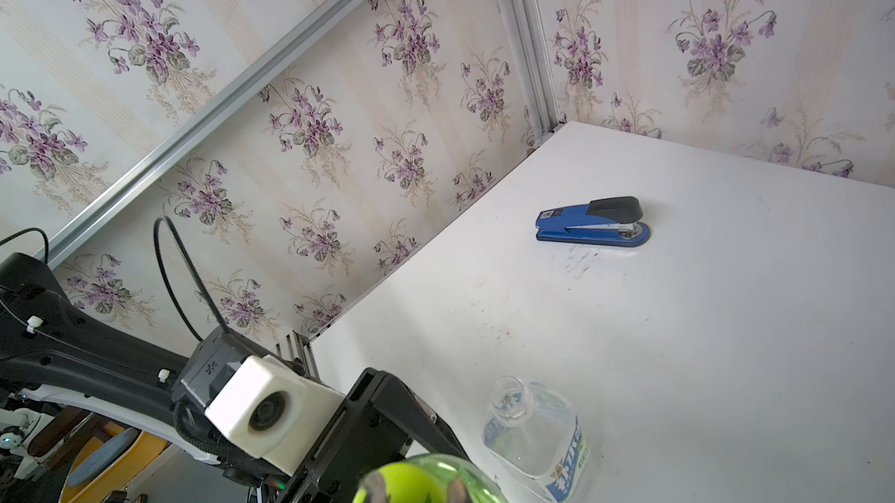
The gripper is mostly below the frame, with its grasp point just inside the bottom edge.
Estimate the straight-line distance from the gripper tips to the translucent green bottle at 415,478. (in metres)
About 0.005 m from the translucent green bottle at 415,478.

